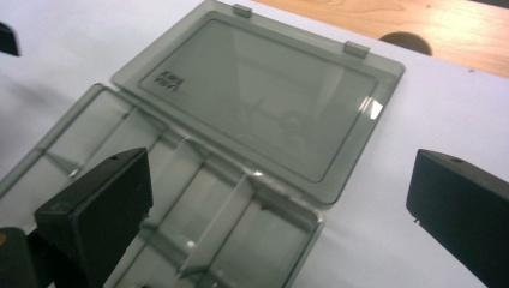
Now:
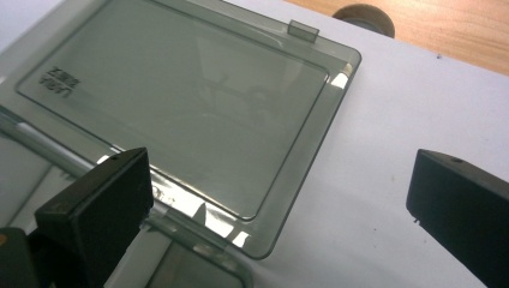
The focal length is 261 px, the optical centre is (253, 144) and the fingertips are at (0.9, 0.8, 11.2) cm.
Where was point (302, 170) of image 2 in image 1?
[355, 153]
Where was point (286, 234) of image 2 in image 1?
[345, 200]
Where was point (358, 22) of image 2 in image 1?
[399, 45]
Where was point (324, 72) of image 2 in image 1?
[373, 81]
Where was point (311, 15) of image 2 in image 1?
[361, 38]
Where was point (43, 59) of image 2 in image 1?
[157, 65]
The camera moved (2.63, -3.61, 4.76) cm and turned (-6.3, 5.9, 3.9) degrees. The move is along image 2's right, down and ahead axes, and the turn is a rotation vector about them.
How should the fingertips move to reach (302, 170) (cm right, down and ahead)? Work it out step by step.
Match in image 1: (355, 153)
Lens distortion: small
Without the rotation = (355, 153) rotated by (6.3, -5.9, -3.9) degrees = (325, 119)
Shift in y = 119 - 170 = -51 px
Pixels from centre = 119 - 144 = -25 px
Depth = (focal length · move down - pixels from centre · move ahead) / shift = (261 · (-3.61) - (-25) · 4.76) / (-51) = (-942.21 - (-119)) / (-51) = -823.21 / (-51) = 16.1 cm
Right of the camera = (x - centre x) · depth / focal length = (302 - 253) · 16.1 / 261 = 3.0 cm
Down from the camera = (y - centre y) · depth / focal length = (170 - 144) · 16.1 / 261 = 1.6 cm
Offset = (right, down, depth) - fingertips = (3.0, 1.6, 16.1) - (0.9, 0.8, 11.2) = (2.1, 0.8, 4.9) cm
Would the fingertips close on that exact spot? no
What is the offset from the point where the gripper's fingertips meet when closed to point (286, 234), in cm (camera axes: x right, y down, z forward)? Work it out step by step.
Match in image 1: (345, 200)
Lens distortion: small
Without the rotation = (345, 200) rotated by (6.3, -5.9, -3.9) degrees = (317, 164)
Shift in y = 164 - 234 = -70 px
Pixels from centre = 164 - 144 = 20 px
Depth = (focal length · move down - pixels from centre · move ahead) / shift = (261 · (-3.61) - 20 · 4.76) / (-70) = (-942.21 - 95.2) / (-70) = -1037.41 / (-70) = 14.8 cm
Right of the camera = (x - centre x) · depth / focal length = (286 - 253) · 14.8 / 261 = 1.9 cm
Down from the camera = (y - centre y) · depth / focal length = (234 - 144) · 14.8 / 261 = 5.1 cm
Offset = (right, down, depth) - fingertips = (1.9, 5.1, 14.8) - (0.9, 0.8, 11.2) = (1.0, 4.3, 3.6) cm
Would the fingertips close on that exact spot? no
